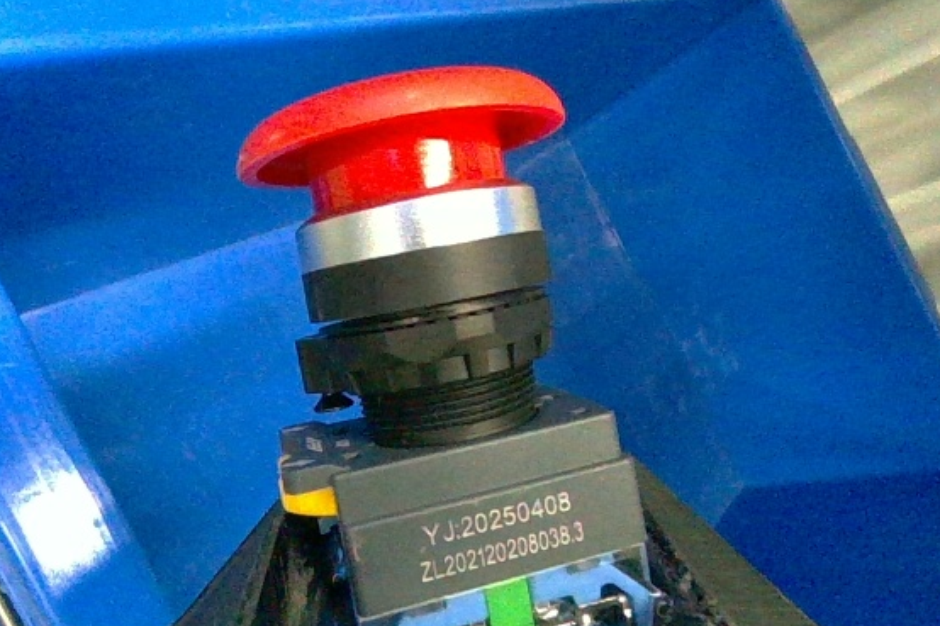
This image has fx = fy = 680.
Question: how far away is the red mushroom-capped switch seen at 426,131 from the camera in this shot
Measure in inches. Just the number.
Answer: 3.0

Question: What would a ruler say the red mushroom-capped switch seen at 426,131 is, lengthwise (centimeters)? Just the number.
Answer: 4.0

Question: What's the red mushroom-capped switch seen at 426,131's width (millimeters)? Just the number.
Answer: 14

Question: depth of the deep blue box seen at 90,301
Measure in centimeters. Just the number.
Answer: 28.7

